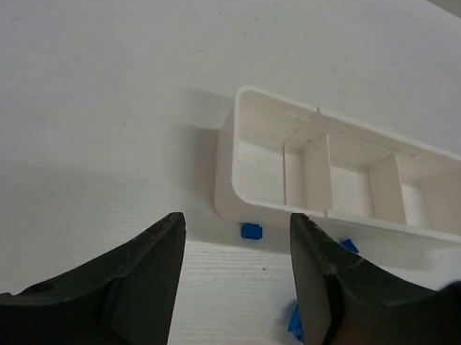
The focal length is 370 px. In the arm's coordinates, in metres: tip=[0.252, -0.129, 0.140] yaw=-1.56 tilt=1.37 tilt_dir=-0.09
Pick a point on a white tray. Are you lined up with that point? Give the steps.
White tray: at (290, 156)
Spot straight below the gripper: (160, 282)
Error right in the picture ≈ 0.111 m
Error up in the picture ≈ 0.128 m
Picture right, in the arm's axes = (cos(yaw), sin(yaw)) = (cos(-1.56), sin(-1.56)) = (0.011, -1.000)
Picture up, in the arm's axes = (-sin(yaw), cos(yaw)) = (1.000, 0.011)
Move = error right * picture right + error up * picture up = 0.111 * (0.011, -1.000) + 0.128 * (1.000, 0.011) = (0.129, -0.110) m
Goal = tip + move = (0.252, -0.129) + (0.129, -0.110) = (0.381, -0.239) m
Distance to move = sqrt(0.129^2 + (-0.110)^2) = 0.170 m
Lined up (within 0.02 m)? 0.170 >= 0.02, so no
